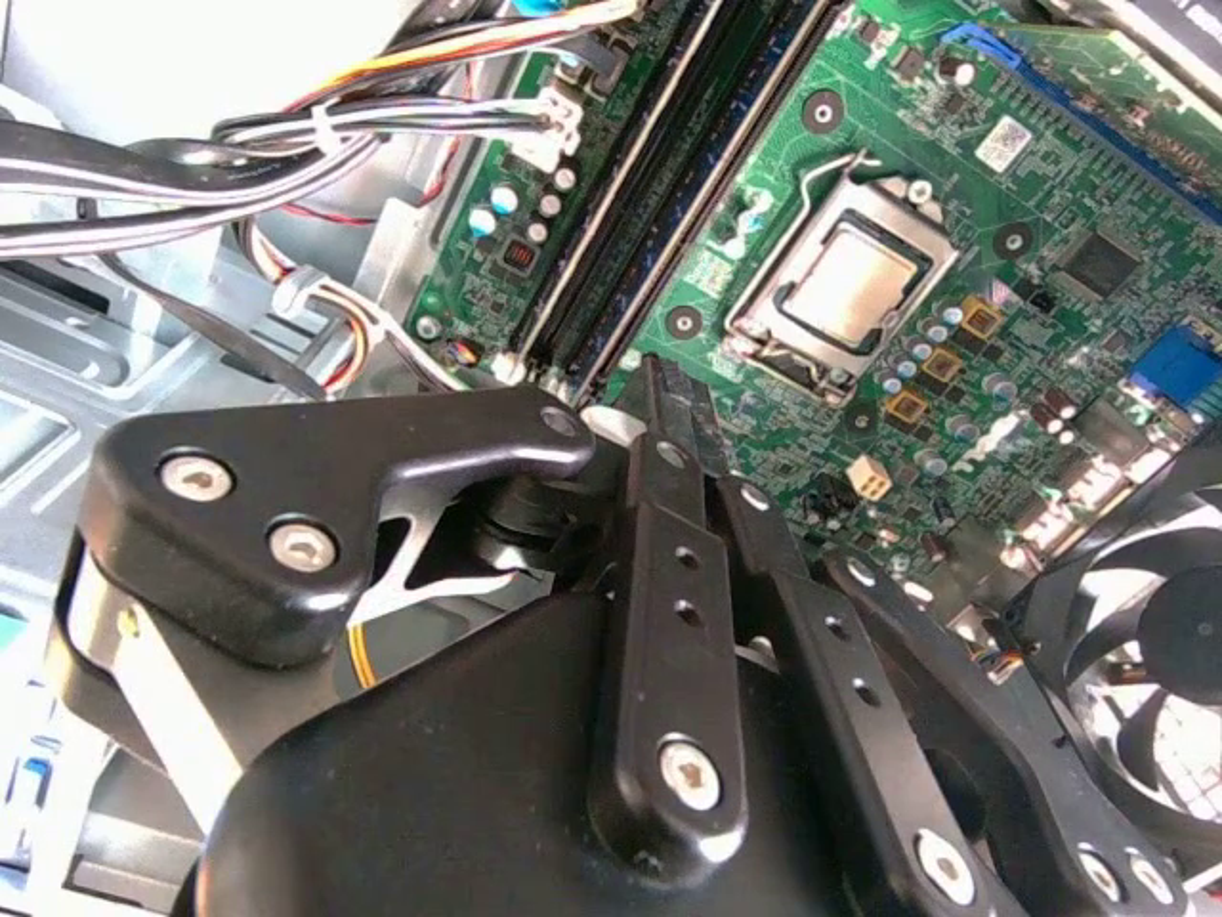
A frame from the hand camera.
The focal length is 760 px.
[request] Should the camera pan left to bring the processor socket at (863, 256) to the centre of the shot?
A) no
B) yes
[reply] A
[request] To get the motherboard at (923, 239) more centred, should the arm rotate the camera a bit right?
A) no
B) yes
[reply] B
